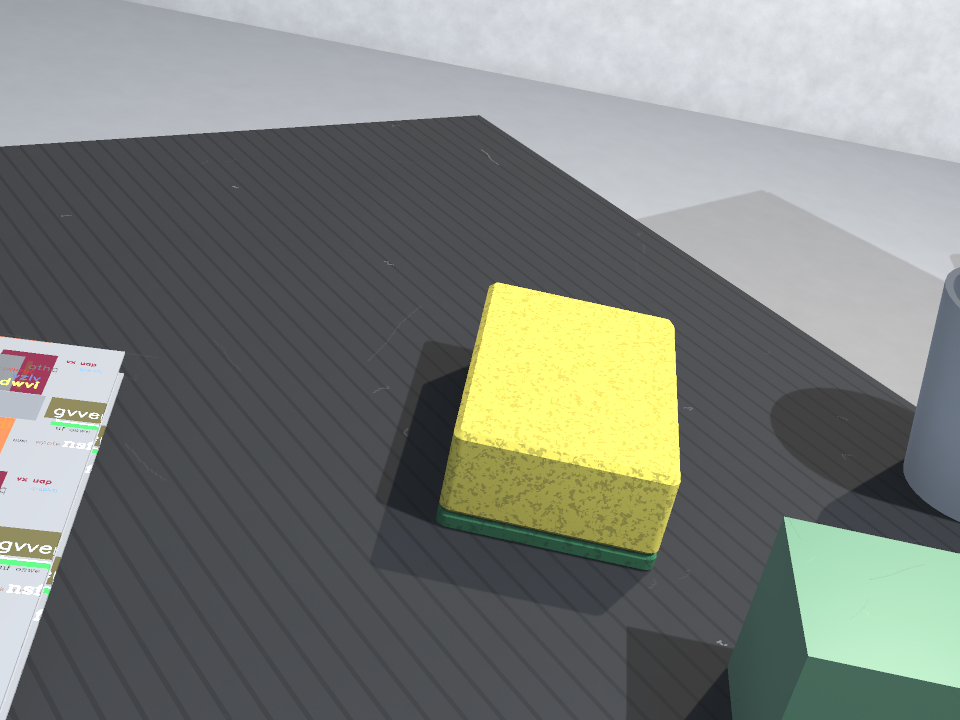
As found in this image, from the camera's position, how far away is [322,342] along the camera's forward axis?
0.511m

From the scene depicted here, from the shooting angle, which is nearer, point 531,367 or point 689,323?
point 531,367

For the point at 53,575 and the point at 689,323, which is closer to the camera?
the point at 53,575

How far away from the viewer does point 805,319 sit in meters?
2.344

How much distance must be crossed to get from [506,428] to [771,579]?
0.097m

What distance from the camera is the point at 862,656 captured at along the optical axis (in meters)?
0.315

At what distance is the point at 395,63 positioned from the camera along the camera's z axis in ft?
10.438

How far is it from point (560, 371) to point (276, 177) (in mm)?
249

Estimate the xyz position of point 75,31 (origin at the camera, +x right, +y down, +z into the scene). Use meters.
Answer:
(-0.926, -0.752, 2.956)

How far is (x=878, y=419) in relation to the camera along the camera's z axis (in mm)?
540

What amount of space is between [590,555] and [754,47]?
2.975m

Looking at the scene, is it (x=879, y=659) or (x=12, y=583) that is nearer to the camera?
(x=879, y=659)

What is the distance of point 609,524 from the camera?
16.30 inches

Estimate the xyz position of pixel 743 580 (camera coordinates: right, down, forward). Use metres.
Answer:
(0.087, 0.073, 0.428)

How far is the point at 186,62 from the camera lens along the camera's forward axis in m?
2.914

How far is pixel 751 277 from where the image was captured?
96.89 inches

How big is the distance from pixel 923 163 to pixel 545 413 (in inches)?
121.70
